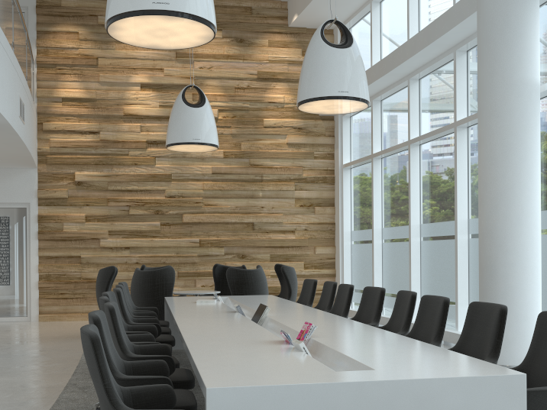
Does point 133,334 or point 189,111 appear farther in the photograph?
point 189,111

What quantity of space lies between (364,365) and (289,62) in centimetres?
1188

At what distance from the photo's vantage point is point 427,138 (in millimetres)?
10784

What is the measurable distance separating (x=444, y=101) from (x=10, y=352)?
7332 mm

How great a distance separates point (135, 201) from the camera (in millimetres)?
13950

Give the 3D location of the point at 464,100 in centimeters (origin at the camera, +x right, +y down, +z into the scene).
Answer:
(273, -149, 986)

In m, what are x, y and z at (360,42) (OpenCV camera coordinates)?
(1.76, -3.29, 14.04)

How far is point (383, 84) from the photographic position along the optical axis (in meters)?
12.1

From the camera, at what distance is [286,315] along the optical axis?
625 cm

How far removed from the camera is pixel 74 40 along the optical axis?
1406cm

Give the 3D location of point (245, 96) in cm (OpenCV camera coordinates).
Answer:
(-59, -227, 1446)

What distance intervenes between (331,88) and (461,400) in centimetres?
532

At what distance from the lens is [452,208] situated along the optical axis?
10213 mm

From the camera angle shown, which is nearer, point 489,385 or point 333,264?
point 489,385

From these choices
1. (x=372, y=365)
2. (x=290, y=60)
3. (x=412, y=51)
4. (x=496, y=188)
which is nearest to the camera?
(x=372, y=365)

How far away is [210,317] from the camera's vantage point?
6.08 metres

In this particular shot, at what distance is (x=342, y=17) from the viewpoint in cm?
1416

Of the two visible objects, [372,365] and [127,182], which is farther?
[127,182]

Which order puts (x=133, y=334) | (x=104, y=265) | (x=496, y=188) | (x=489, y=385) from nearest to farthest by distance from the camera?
(x=489, y=385)
(x=133, y=334)
(x=496, y=188)
(x=104, y=265)

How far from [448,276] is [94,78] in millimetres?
8220

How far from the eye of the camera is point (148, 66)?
14.3 m

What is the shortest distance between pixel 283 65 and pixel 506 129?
7961 millimetres

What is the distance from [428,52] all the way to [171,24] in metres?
5.85
